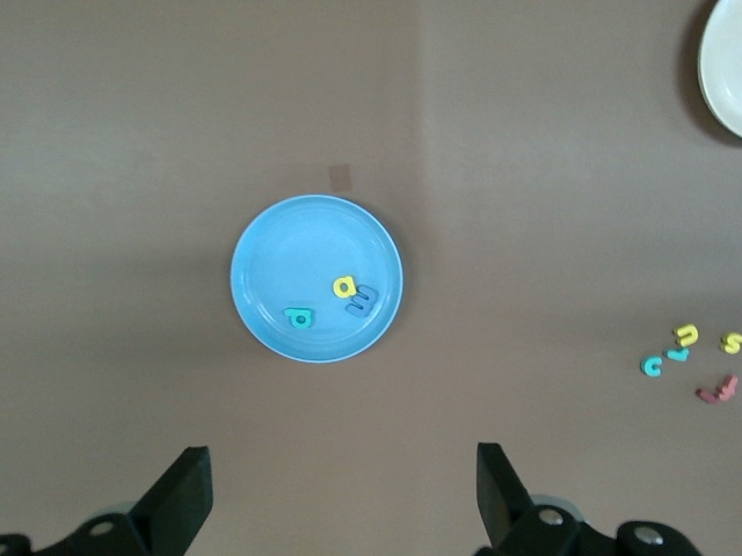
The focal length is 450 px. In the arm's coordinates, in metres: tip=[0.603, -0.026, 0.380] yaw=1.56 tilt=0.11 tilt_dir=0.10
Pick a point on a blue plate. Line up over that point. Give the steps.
Blue plate: at (279, 250)
Where the gripper would land: (362, 274)
Offset right in the picture ≈ -0.096 m
Offset up in the picture ≈ 0.030 m
Picture right, in the arm's axes = (cos(yaw), sin(yaw)) = (cos(1.56), sin(1.56)) = (0.011, 1.000)
Picture up, in the arm's axes = (-sin(yaw), cos(yaw)) = (-1.000, 0.011)
Move = offset right · picture right + offset up · picture up = -0.096 · (0.011, 1.000) + 0.030 · (-1.000, 0.011) = (-0.031, -0.096) m
New position = tip + move = (0.603, -0.026) + (-0.031, -0.096) = (0.572, -0.122) m
Length of the move = √((-0.031)² + (-0.096)²) = 0.101 m
Lined up to begin with (within 0.02 m)? 0.101 ≥ 0.02, so no
